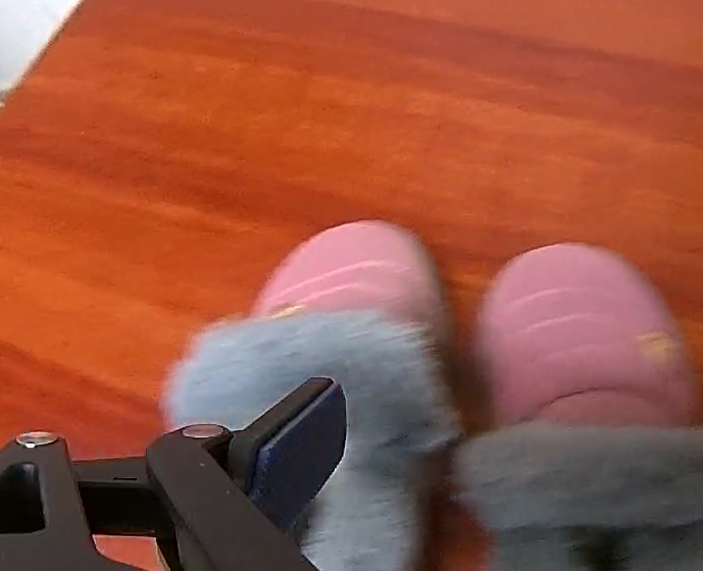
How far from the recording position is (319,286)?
280 millimetres

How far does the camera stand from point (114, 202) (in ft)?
1.245

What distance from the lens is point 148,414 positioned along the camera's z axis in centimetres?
32.2

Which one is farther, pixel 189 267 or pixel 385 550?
pixel 189 267

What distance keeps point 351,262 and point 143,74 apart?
0.704ft

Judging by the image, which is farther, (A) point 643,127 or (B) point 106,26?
(B) point 106,26

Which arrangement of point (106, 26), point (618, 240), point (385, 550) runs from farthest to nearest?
point (106, 26) > point (618, 240) > point (385, 550)

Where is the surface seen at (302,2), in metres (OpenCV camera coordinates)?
(-0.034, -0.164, 0.426)

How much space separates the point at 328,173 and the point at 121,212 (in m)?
0.109

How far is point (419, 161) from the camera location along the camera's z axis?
0.359 m

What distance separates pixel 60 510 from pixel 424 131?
0.310 metres

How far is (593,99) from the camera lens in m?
0.359

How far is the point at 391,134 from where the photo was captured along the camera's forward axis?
369 millimetres

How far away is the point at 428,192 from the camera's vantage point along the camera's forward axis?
350mm

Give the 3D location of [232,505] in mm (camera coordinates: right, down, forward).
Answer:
(-14, 25, 84)

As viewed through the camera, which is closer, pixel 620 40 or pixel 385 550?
pixel 385 550

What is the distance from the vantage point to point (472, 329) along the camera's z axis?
0.314 m

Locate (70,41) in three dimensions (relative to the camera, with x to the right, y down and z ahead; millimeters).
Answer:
(-187, -148, 449)

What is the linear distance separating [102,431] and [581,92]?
11.10 inches

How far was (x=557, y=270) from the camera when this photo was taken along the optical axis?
0.269 m

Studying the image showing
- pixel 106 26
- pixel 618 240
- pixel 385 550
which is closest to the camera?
pixel 385 550

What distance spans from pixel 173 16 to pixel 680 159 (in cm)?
30.7
